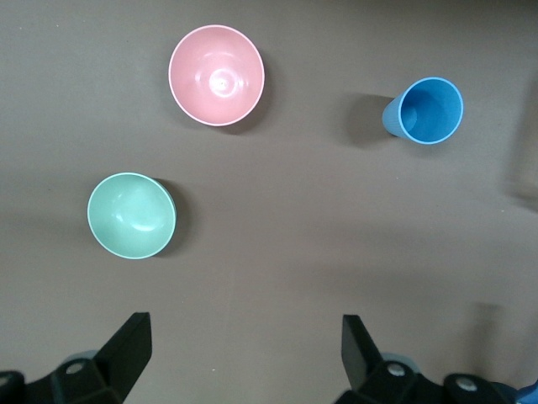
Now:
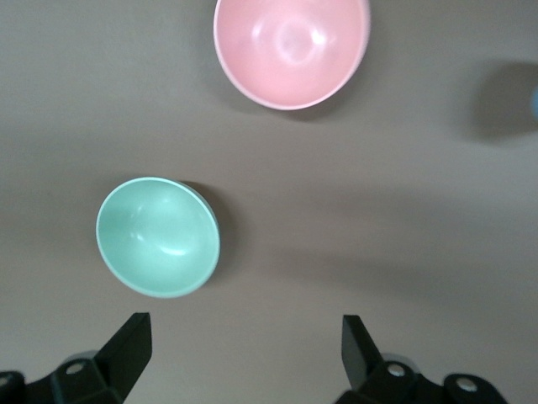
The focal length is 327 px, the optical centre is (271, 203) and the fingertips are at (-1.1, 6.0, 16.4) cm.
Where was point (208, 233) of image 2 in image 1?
[168, 213]
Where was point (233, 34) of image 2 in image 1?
[182, 78]
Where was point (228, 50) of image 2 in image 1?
[178, 88]
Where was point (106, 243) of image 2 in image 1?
[94, 222]
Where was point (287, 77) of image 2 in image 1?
[219, 106]
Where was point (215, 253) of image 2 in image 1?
[172, 224]
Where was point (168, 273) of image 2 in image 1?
[139, 243]
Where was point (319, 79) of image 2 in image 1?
[240, 106]
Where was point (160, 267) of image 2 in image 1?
[134, 238]
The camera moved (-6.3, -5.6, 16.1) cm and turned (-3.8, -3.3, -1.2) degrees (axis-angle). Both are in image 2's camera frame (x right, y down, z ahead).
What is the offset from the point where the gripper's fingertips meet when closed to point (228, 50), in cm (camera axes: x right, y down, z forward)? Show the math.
In image 1: (178, 88)
Lens distortion: small
With the camera's turn undone = (178, 88) rotated by (3.8, 3.3, 1.2) degrees = (199, 63)
Shift in x = 199 - 228 = -29 px
Pixels from centre = 199 - 271 = -72 px
Depth = (focal length * move right - pixels from centre * move ahead) / shift = (327 * (-6.3) - (-72) * 16.1) / (-29) = (-2060.1 - (-1159.2)) / (-29) = -900.9 / (-29) = 31.1 cm
Right of the camera ~ -4.1 cm
Down from the camera ~ -14.7 cm
Offset = (right, down, depth) - fingertips = (-4.1, -14.7, 31.1) - (-1.1, 6.0, 16.4) = (-3.0, -20.7, 14.7) cm
Between the fingers? no
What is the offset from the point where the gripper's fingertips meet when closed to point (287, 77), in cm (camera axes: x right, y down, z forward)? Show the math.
In image 1: (219, 106)
Lens distortion: small
With the camera's turn undone = (219, 106) rotated by (3.8, 3.3, 1.2) degrees = (240, 82)
Shift in x = 240 - 287 = -47 px
Pixels from centre = 240 - 271 = -31 px
Depth = (focal length * move right - pixels from centre * move ahead) / shift = (327 * (-6.3) - (-31) * 16.1) / (-47) = (-2060.1 - (-499.1)) / (-47) = -1561 / (-47) = 33.2 cm
Right of the camera = (x - centre x) * depth / focal length = (287 - 271) * 33.2 / 327 = 1.6 cm
Down from the camera = (y - centre y) * depth / focal length = (77 - 203) * 33.2 / 327 = -12.8 cm
Offset = (right, down, depth) - fingertips = (1.6, -12.8, 33.2) - (-1.1, 6.0, 16.4) = (2.7, -18.8, 16.8) cm
Between the fingers? no
